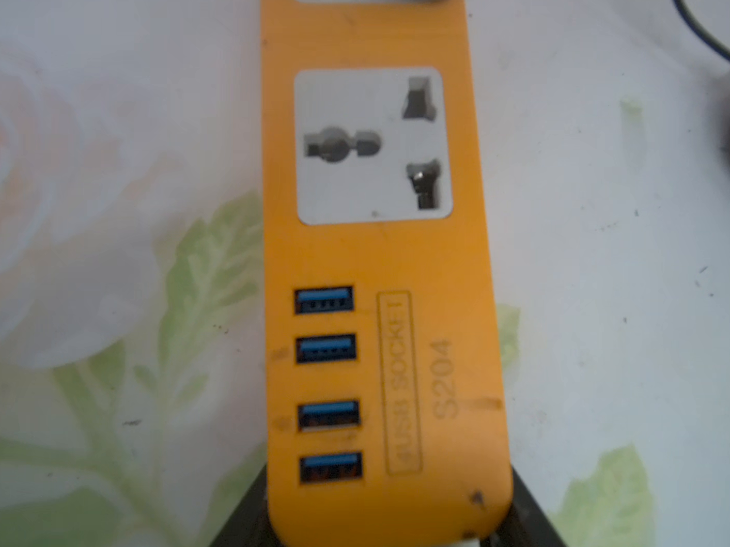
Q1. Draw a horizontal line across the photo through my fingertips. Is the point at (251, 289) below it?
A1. no

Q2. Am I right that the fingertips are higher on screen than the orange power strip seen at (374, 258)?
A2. no

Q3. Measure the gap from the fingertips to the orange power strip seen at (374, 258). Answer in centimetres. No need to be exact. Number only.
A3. 6

